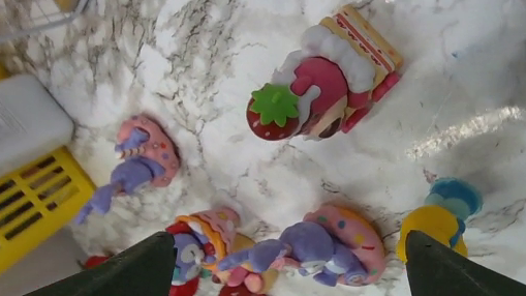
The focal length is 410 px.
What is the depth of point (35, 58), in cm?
40.1
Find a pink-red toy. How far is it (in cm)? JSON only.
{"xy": [329, 83], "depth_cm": 16.3}
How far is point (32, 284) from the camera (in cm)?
69.0
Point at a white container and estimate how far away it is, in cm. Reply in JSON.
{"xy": [21, 124], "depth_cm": 40.0}
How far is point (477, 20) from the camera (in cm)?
15.8
